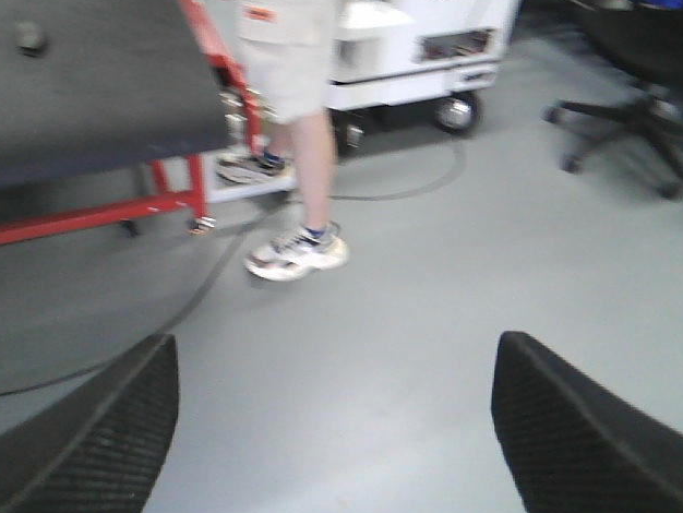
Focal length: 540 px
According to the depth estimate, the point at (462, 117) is 215 cm from the camera.
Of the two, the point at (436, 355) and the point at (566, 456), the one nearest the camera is the point at (566, 456).
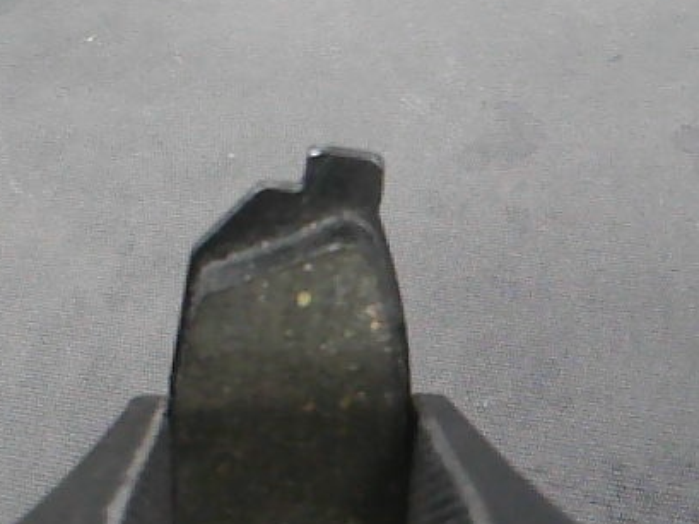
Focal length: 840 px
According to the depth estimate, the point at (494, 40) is 57 cm from the camera.
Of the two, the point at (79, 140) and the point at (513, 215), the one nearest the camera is the point at (513, 215).
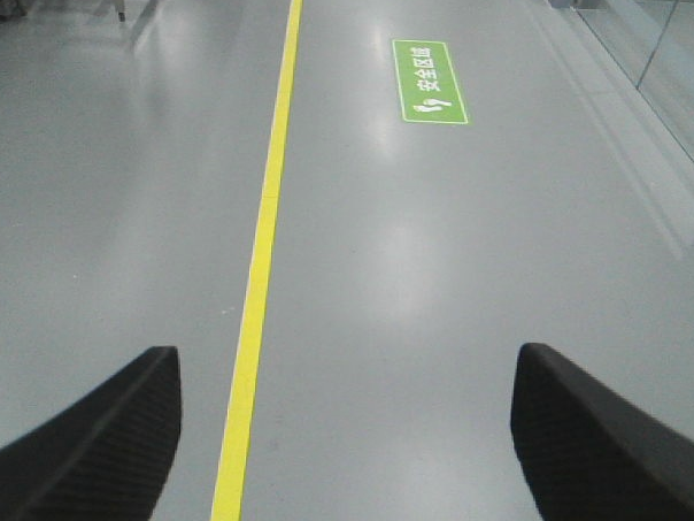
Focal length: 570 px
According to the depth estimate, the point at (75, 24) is 258 cm from the camera.
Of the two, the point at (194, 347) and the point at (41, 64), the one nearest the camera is the point at (194, 347).
